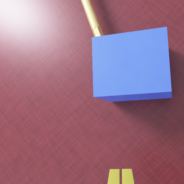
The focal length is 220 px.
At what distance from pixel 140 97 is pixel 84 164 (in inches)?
2.74

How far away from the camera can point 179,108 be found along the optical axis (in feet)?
0.486

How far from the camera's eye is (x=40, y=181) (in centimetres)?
18.1

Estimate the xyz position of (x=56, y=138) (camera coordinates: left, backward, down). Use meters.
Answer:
(0.029, -0.181, 0.038)

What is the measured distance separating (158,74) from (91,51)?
2.95 inches

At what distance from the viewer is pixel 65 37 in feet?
0.619

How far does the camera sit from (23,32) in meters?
0.205

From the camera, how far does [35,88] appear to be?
0.634ft

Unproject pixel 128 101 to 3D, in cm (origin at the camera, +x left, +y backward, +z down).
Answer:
(-2.8, -16.2, 0.7)

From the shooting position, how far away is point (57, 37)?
19.2 cm

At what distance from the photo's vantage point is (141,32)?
0.410 ft

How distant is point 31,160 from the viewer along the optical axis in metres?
0.186

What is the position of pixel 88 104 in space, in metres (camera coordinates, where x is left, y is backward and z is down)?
(0.002, -0.174, 0.010)

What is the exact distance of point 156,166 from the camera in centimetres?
14.9
